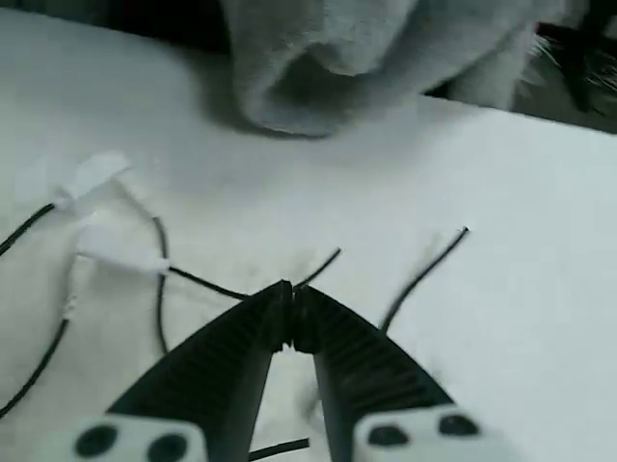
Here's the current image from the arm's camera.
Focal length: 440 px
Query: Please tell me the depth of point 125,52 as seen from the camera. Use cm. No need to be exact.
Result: ~42 cm.
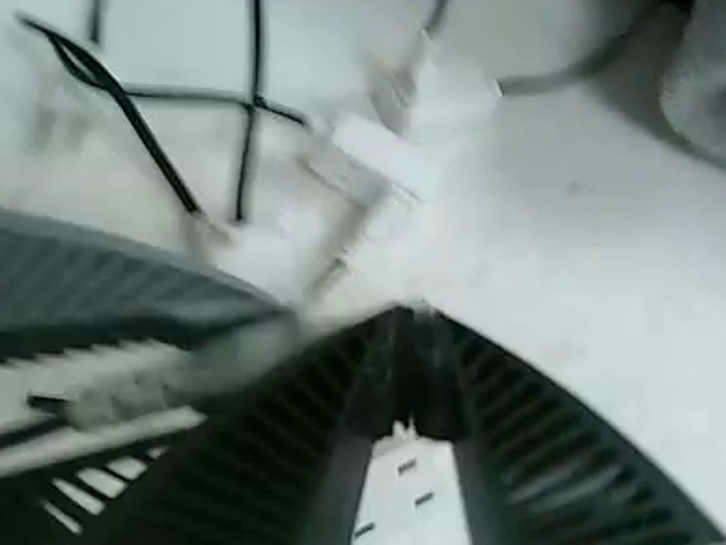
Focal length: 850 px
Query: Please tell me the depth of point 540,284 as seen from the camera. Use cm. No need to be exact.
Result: ~33 cm.
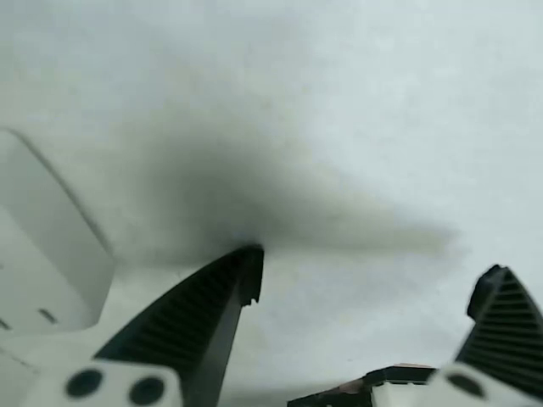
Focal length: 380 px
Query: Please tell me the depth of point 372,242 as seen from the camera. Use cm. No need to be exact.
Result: ~12 cm.
